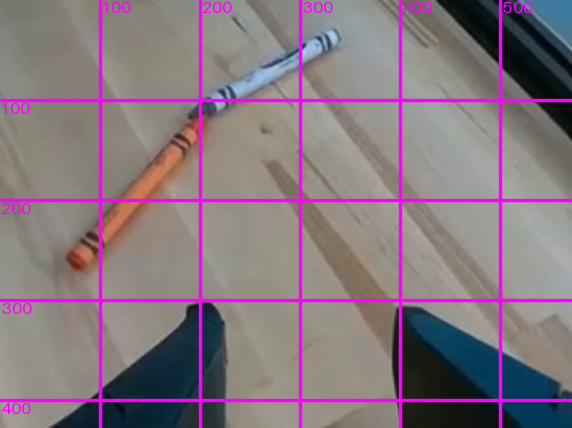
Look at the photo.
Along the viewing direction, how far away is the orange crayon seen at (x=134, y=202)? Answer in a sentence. The orange crayon seen at (x=134, y=202) sits about 26.9 centimetres away.
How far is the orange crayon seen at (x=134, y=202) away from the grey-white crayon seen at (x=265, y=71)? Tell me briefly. Around 9.7 centimetres.
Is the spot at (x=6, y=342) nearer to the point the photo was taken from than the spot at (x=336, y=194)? Yes
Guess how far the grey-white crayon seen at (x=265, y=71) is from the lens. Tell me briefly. Maybe 31.9 centimetres.
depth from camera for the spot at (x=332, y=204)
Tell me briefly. Depth: 28.5 centimetres.
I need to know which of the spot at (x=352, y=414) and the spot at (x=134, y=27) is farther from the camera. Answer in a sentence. I'd go with the spot at (x=134, y=27).
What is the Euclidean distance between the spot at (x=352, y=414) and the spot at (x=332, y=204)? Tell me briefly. Around 9.1 centimetres, point to point.
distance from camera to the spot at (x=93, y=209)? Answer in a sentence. I'd estimate 27.3 centimetres.
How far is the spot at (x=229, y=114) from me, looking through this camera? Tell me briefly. Estimated at 30.7 centimetres.
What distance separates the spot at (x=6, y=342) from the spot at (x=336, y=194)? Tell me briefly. Just about 14.7 centimetres.
